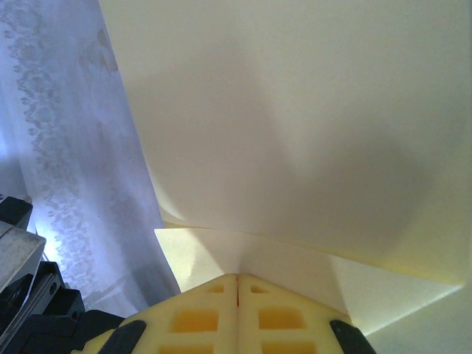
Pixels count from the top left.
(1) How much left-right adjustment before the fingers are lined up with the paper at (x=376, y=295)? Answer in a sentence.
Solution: With respect to the gripper tips, the lateral displacement of the paper at (x=376, y=295) is 0.031 m to the right.
